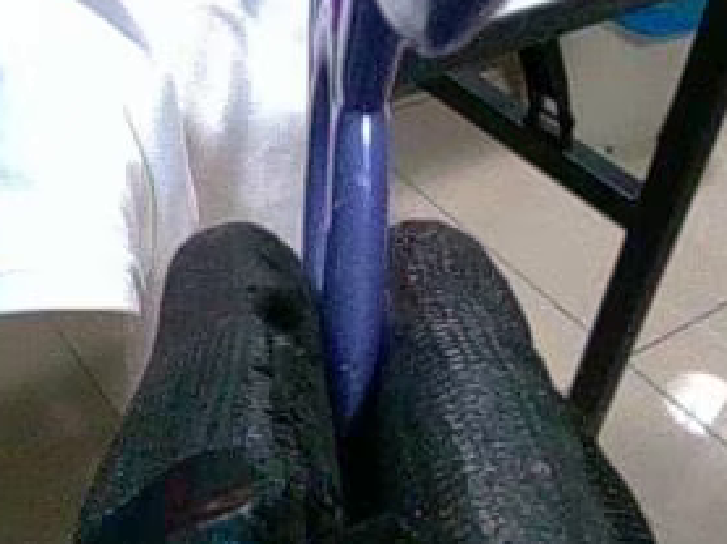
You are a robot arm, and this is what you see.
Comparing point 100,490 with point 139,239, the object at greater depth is point 139,239.
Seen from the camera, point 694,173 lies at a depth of 73.7 cm.
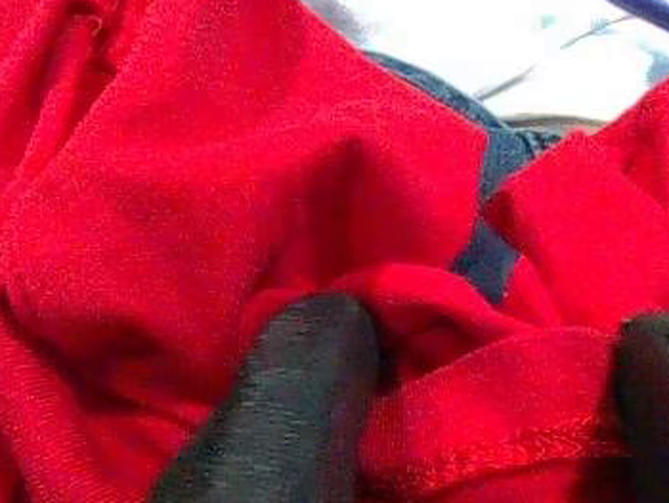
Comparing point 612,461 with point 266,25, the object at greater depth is point 266,25.
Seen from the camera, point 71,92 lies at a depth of 12.8 cm.
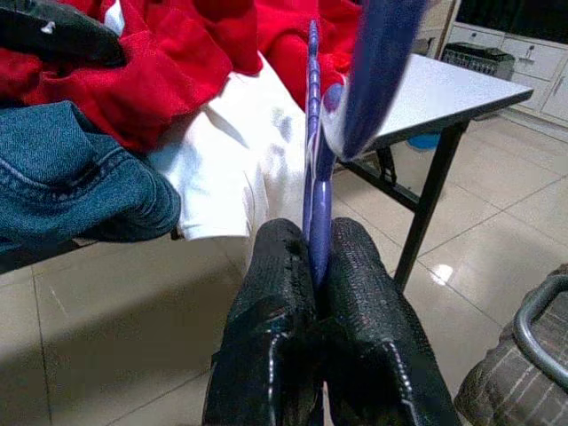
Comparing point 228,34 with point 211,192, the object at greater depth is point 228,34.
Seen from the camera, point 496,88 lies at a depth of 51.7 cm.
